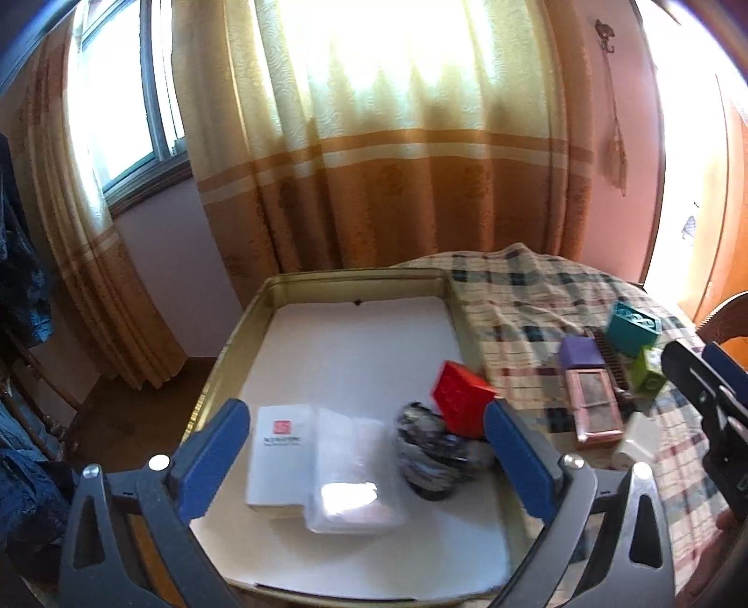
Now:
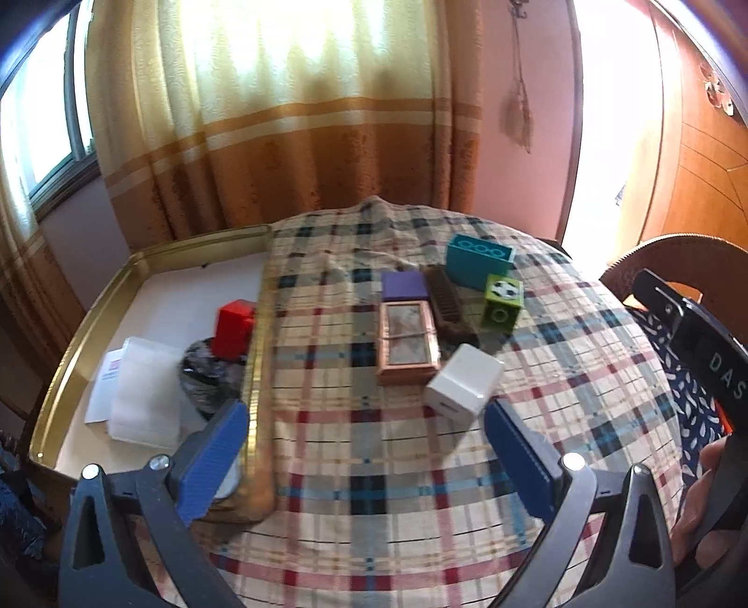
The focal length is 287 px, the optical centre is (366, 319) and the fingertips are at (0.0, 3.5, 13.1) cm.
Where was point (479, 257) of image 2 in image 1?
[636, 328]
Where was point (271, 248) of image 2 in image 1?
[457, 298]
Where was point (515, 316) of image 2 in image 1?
[662, 384]
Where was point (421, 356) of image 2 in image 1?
[610, 424]
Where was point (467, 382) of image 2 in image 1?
[644, 447]
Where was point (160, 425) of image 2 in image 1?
[383, 513]
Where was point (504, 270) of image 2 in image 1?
[653, 340]
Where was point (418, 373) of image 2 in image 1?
[609, 439]
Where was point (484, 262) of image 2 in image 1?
[639, 332]
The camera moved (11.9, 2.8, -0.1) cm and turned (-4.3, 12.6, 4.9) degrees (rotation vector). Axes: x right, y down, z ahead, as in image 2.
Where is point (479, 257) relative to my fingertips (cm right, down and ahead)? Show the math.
Match in image 1: (636, 328)
Lens distortion: too large to triangulate
Estimated depth ≈ 24.5 cm
Right of the camera ≈ 10.5 cm
Down from the camera ≈ -5.7 cm
From the fingertips = (right, down, depth) - fingertips = (10.5, -5.7, 24.5) - (0.0, 3.5, 13.1) = (10.5, -9.2, 11.4) cm
Between the fingers? no
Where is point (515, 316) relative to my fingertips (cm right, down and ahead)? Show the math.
Match in image 1: (662, 384)
Lens distortion: too large to triangulate
Estimated depth ≈ 21.1 cm
Right of the camera ≈ 12.2 cm
Down from the camera ≈ -0.3 cm
From the fingertips = (right, down, depth) - fingertips = (12.2, -0.3, 21.1) - (0.0, 3.5, 13.1) = (12.2, -3.8, 8.0) cm
Between the fingers? no
